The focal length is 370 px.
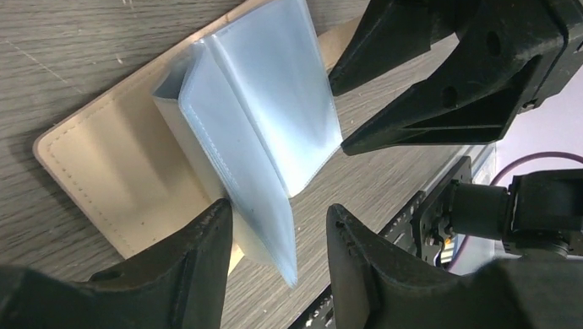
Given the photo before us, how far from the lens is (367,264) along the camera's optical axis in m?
0.08

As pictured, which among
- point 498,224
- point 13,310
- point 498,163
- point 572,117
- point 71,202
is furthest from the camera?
point 498,163

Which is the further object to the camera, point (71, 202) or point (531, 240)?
point (531, 240)

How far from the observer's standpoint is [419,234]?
15.15 inches

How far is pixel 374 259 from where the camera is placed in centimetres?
8.4

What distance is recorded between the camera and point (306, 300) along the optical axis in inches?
9.62

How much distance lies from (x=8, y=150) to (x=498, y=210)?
16.81 inches

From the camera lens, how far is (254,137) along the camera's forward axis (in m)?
0.18

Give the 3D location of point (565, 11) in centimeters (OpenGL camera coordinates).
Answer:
(7.6, 4.3, -10.2)

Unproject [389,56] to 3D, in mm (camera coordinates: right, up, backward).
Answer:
(53, 60, -201)

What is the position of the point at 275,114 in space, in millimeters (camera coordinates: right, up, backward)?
(-9, 26, -188)

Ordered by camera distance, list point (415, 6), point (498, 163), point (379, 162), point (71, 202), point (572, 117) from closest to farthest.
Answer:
point (71, 202) < point (415, 6) < point (379, 162) < point (572, 117) < point (498, 163)

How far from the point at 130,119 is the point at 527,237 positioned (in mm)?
390

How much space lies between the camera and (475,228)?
0.42 metres

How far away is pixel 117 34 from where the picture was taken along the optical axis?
135mm

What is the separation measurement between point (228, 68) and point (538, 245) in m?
0.36

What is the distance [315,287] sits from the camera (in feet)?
0.83

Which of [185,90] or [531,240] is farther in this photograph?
[531,240]

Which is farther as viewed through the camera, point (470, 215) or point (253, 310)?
point (470, 215)

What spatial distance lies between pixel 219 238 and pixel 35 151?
0.07m

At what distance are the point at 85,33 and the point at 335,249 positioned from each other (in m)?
0.11

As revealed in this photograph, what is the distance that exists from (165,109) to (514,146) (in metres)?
0.70

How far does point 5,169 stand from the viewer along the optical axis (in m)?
0.11
